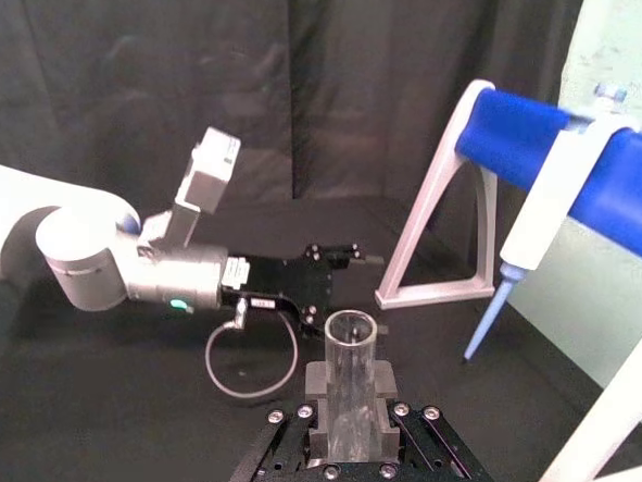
Which is the closer of the two, the spot at 373,121 or the spot at 529,267? -> The spot at 529,267
If you measured straight from the spot at 373,121 to the spot at 37,323 with a ruler, what would you get? -> About 61.0 cm
The spot at 550,89 from the spot at 512,419, distance? -> About 60.0 cm
